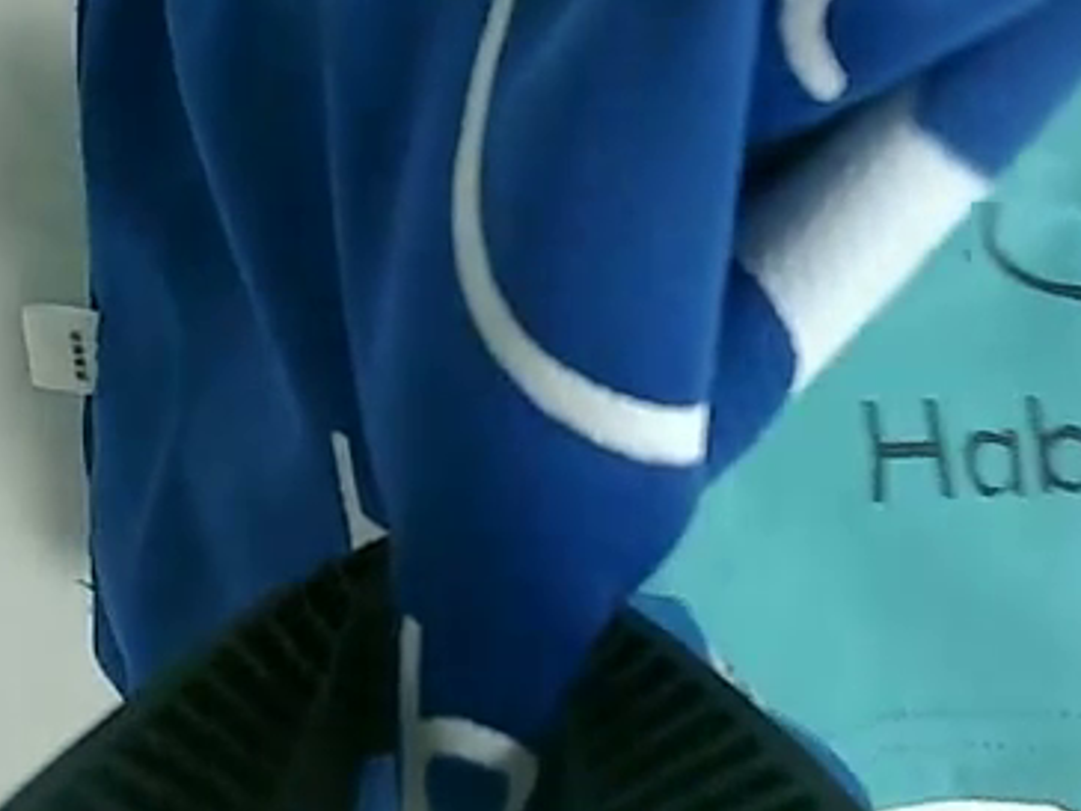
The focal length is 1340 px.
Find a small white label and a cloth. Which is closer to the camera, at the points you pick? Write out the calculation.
Small white label: pixel (63, 334), depth ≈ 25.4 cm
Cloth: pixel (539, 242), depth ≈ 9.9 cm
Compare the depths: 9.9 < 25.4
Answer: cloth
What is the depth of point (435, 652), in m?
0.114
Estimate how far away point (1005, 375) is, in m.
0.241
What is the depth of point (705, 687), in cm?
10.8
